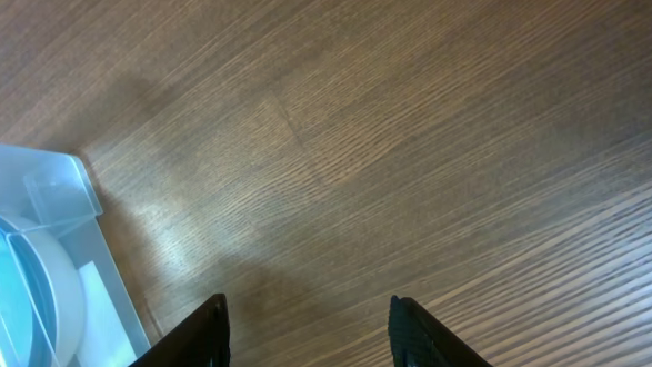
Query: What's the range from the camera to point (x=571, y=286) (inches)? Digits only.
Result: 10.6
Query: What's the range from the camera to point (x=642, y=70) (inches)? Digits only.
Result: 10.0
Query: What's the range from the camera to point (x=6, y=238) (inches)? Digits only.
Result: 10.7
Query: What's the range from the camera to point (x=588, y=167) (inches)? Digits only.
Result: 10.4
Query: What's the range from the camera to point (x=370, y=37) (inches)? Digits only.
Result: 11.5
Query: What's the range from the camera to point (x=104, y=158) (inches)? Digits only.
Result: 13.9
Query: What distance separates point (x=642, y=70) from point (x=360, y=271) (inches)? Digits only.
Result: 9.9
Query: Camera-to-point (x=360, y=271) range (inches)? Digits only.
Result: 11.9
